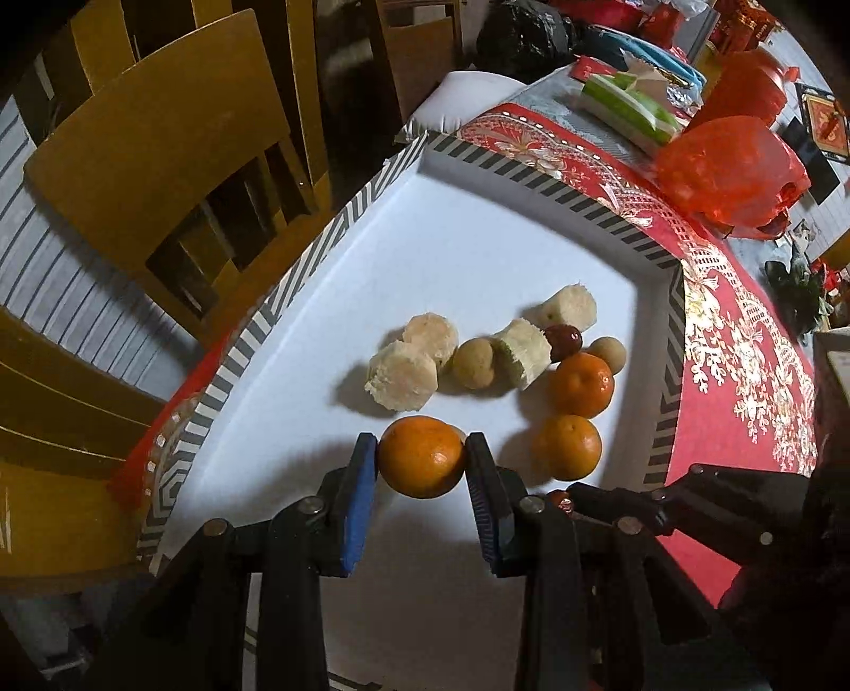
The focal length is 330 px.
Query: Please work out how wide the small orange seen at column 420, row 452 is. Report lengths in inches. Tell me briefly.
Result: Around 1.2 in across.
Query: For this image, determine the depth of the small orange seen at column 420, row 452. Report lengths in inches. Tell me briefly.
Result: It's roughly 4.2 in from the lens.
